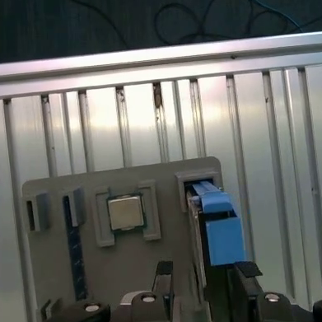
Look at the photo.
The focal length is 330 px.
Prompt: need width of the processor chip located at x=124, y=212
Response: 34 millimetres

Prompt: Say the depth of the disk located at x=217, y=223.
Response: 190 millimetres

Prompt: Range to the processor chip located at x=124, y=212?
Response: 325 millimetres

